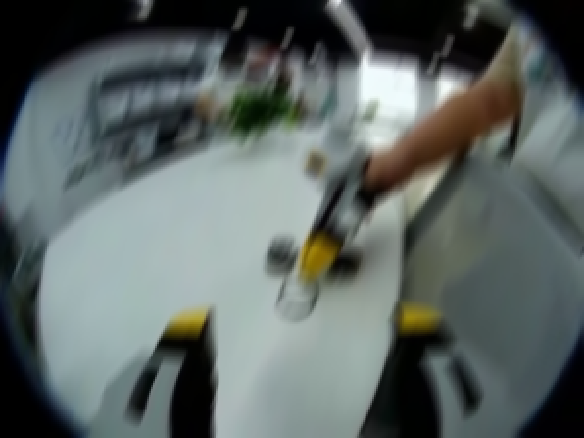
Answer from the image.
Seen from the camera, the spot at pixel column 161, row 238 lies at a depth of 32.5 cm.
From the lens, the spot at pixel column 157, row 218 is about 39.2 cm away.
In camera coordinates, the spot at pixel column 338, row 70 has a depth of 374.4 cm.
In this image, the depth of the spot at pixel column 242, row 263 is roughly 27.3 cm.
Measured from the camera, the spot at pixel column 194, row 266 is 26.5 cm away.
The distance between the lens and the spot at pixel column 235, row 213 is 38.7 cm.
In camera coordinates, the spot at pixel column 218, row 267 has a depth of 26.5 cm.
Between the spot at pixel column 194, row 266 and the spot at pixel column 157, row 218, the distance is 24.5 cm.
